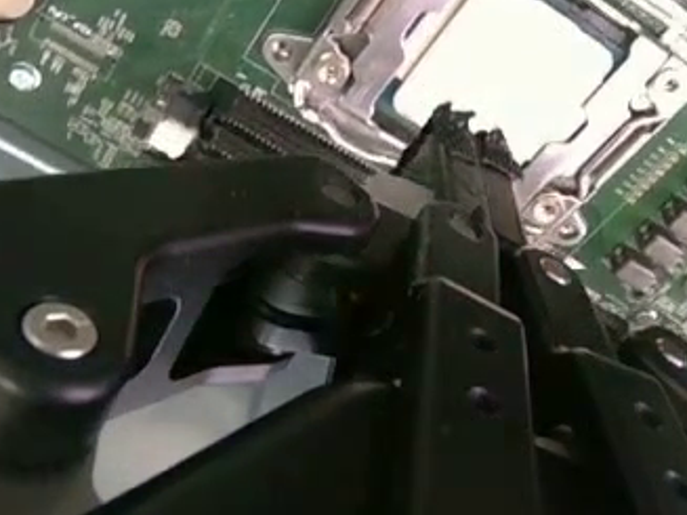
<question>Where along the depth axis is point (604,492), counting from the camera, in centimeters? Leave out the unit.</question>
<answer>8.3</answer>
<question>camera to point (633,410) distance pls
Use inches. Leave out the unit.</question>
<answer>3.6</answer>
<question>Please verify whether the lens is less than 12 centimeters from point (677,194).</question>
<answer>no</answer>
